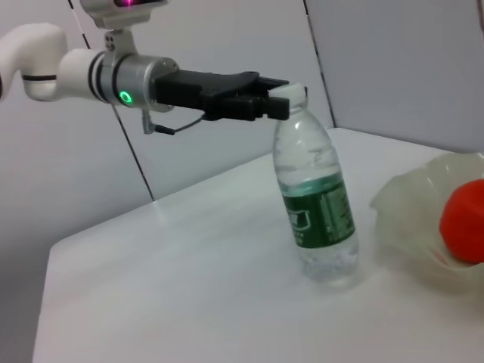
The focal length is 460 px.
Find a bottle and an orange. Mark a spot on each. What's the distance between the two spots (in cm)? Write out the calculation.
Bottle: at (317, 204), depth ≈ 41.9 cm
Orange: at (463, 221), depth ≈ 40.3 cm
Difference across the image ≈ 12.5 cm
Depth difference = 41.9 − 40.3 = 1.6 cm
Total distance = √(difference across the image² + depth difference²) = √(12.5² + 1.6²) = 12.6 cm
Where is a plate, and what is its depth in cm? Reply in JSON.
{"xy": [415, 204], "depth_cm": 48.5}
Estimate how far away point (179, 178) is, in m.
0.90
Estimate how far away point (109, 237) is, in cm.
76.7
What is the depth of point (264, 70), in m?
0.90
